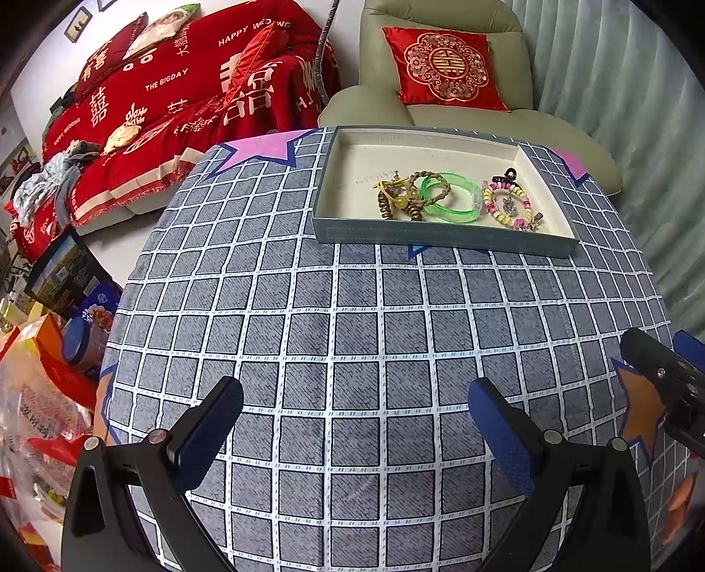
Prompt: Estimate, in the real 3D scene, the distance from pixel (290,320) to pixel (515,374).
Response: Around 19.6 cm.

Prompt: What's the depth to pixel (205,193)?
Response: Looks like 33.3 cm.

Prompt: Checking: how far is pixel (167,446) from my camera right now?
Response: Around 5.4 cm.

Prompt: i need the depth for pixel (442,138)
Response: It's 33.8 cm away.

